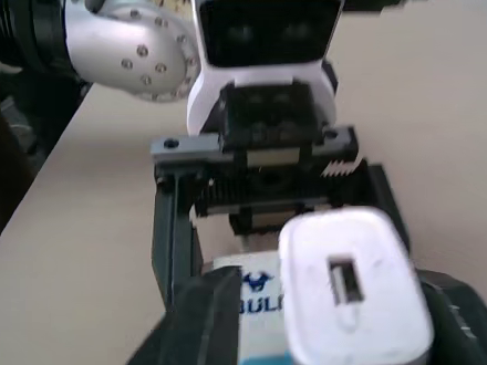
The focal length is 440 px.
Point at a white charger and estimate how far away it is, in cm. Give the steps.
Pixel: (356, 317)
Endpoints: (294, 359), (432, 334)
Apparent span = √((432 − 294)² + (359 − 334)²) = 140 px
Physical span ≈ 2.3 cm
Depth = focal length × physical span / apparent span = 440 × 2.3 / 140 = 7.2 cm
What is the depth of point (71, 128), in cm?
34.7
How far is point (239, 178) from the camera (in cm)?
16.5
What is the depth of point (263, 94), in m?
0.160
